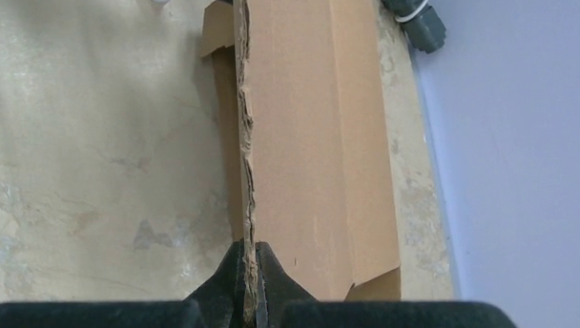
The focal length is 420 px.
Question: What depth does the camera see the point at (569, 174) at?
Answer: 55.8 centimetres

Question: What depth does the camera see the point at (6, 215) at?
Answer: 35.7 centimetres

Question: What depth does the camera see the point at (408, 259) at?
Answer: 62.4 centimetres

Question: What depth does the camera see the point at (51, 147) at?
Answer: 38.3 centimetres

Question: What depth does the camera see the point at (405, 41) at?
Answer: 68.1 centimetres

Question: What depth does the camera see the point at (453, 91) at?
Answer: 66.8 centimetres

